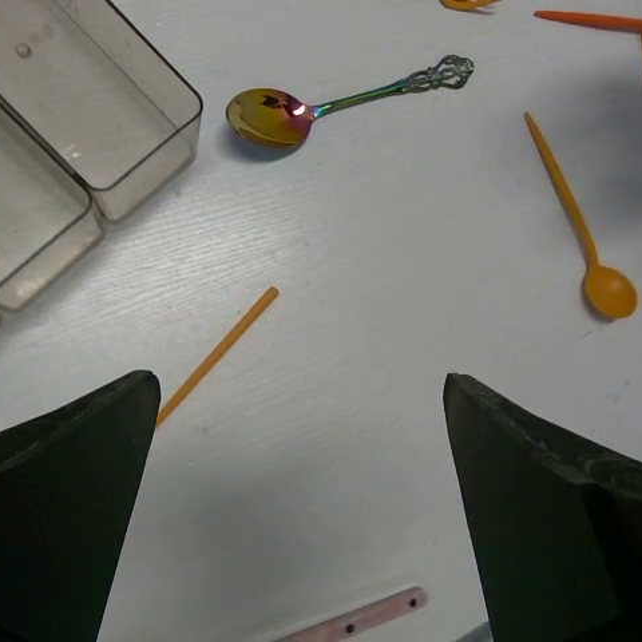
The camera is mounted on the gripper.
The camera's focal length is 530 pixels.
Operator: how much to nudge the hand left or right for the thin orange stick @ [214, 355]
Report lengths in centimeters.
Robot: left 6.0 centimeters
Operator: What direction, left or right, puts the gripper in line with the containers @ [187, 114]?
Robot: left
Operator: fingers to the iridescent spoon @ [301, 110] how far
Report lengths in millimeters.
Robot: 252 millimeters
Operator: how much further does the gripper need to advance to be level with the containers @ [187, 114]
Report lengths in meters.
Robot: 0.206 meters
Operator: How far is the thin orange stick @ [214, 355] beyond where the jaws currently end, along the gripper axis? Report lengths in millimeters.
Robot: 113 millimeters
